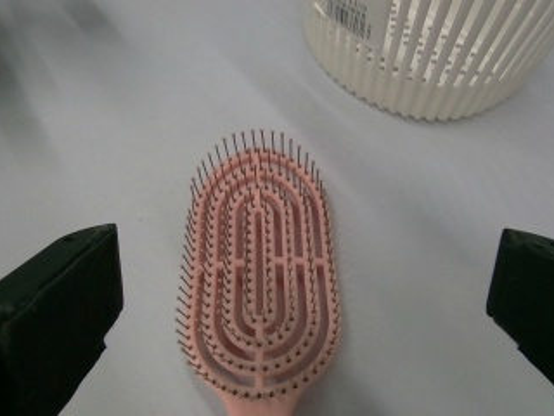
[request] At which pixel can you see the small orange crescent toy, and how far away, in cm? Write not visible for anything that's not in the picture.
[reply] not visible
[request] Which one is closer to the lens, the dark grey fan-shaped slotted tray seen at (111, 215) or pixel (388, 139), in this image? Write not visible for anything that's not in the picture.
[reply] not visible
[request] Not the pixel distance, the real one: how far is pixel (90, 207) from pixel (66, 330)?
[reply] It's about 16.1 cm.
